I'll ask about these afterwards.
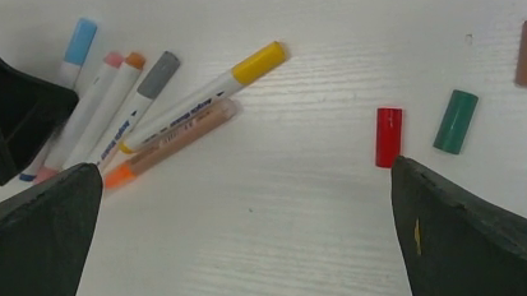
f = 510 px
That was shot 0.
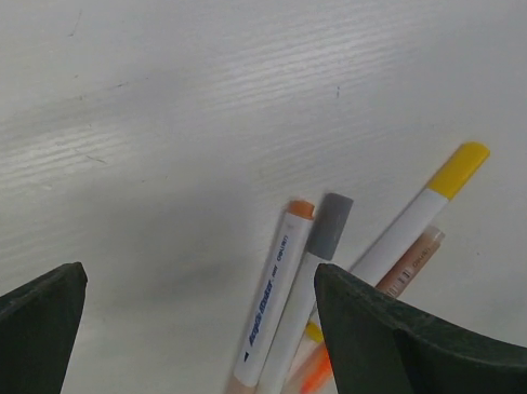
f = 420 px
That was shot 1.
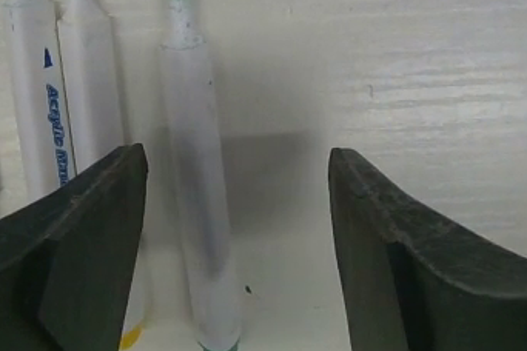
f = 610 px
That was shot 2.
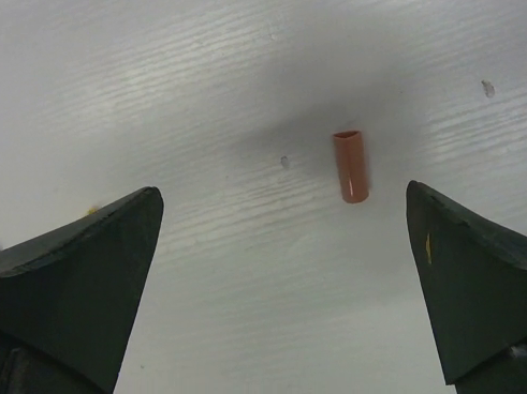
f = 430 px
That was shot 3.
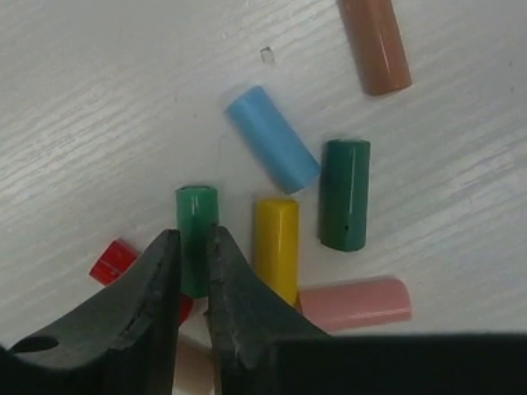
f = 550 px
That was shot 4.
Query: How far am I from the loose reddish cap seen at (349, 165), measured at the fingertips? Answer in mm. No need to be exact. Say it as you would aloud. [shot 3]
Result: Forty-four millimetres.
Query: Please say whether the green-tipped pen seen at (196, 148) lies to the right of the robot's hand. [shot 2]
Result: Nope.
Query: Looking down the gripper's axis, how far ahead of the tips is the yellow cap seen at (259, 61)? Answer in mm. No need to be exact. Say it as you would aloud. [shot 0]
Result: One hundred twenty millimetres.
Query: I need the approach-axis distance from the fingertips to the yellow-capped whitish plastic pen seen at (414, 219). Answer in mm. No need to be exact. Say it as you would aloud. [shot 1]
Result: Forty-six millimetres.
